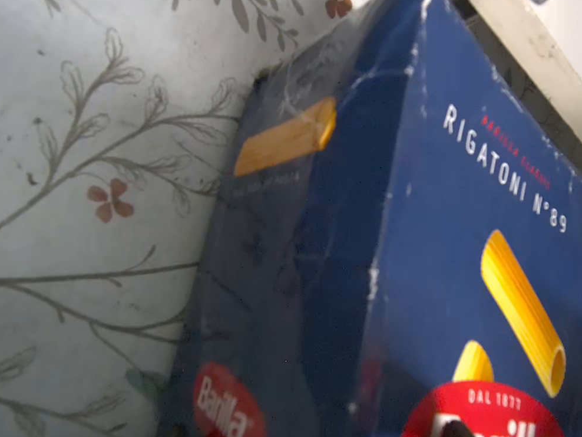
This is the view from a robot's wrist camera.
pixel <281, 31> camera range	15.6 centimeters
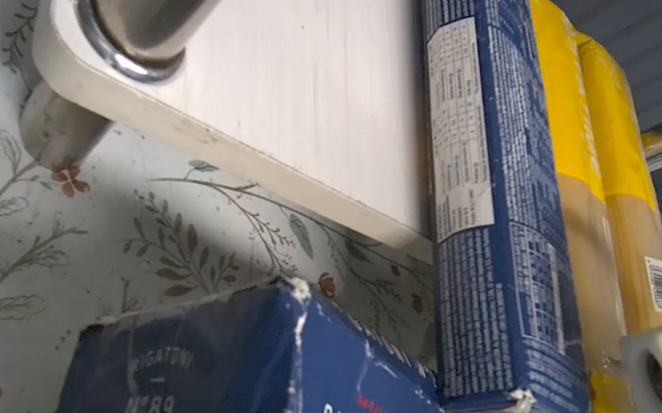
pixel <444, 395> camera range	18.1 centimeters
